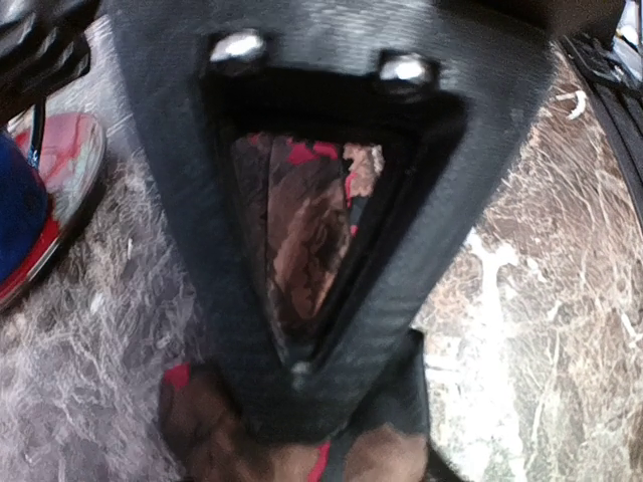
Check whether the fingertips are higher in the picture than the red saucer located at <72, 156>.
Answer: no
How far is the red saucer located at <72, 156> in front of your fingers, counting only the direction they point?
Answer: about 11.6 cm
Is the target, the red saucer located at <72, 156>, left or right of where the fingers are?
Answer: left
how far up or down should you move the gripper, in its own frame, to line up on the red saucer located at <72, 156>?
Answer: 6.5 cm up
